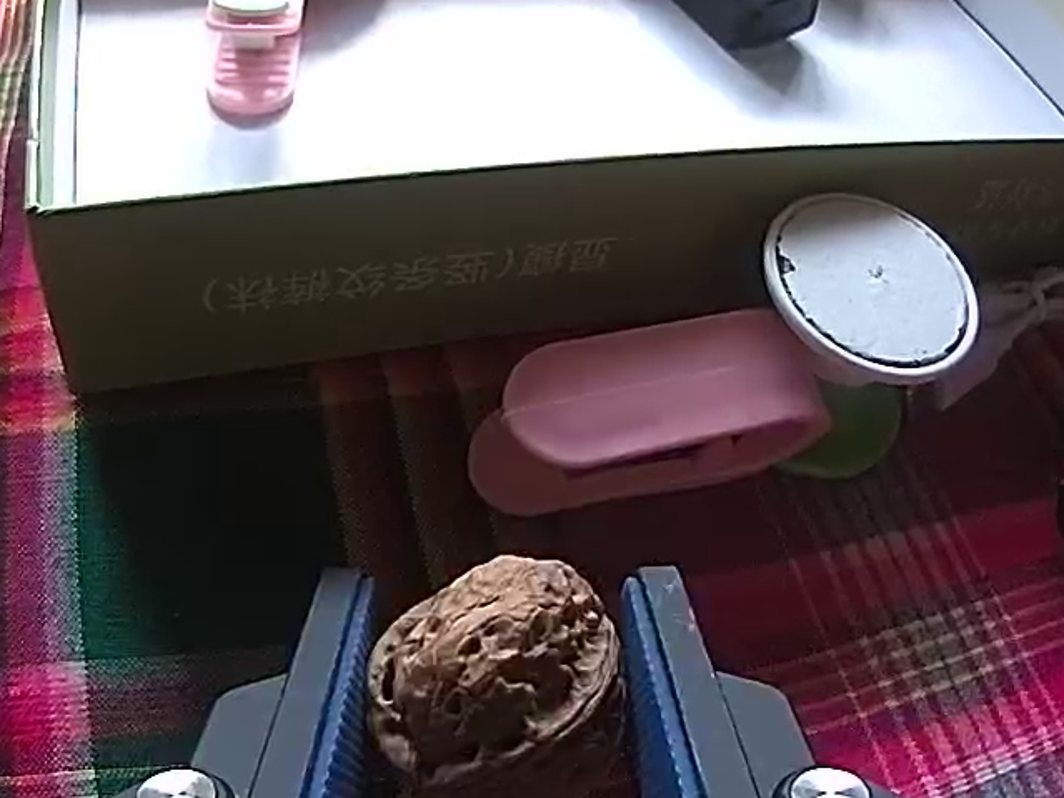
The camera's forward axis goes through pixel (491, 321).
What would the coordinates of the pink clip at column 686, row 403 be in the camera's reference frame (x right, y up, z backward), in centimetres? Answer: (2.4, -0.8, -12.9)
